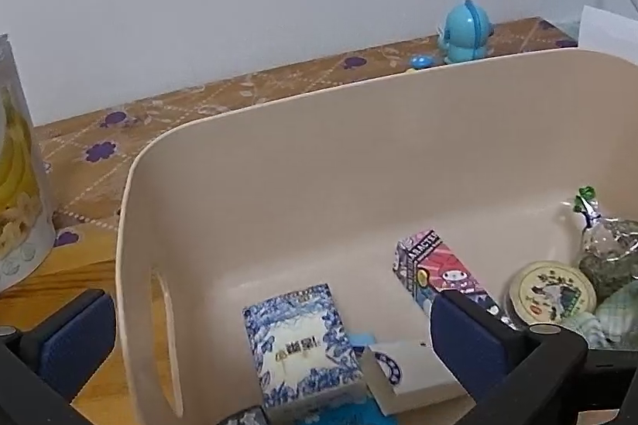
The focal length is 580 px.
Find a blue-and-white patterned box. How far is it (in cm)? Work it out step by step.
Pixel: (299, 343)
Edges: (254, 365), (349, 339)
Size in the image = sqrt((349 - 254)^2 + (365 - 339)^2) = 98 px
Actual size: about 4.6 cm
Distance = focal length * actual size / size in the image = 580 * 4.6 / 98 = 27.2 cm
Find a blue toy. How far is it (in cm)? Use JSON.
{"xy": [467, 29], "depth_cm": 51.6}
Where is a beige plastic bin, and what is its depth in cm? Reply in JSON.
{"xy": [247, 207], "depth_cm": 32.0}
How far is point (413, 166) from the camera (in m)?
0.335
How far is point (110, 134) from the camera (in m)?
0.532
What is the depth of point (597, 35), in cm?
43.6
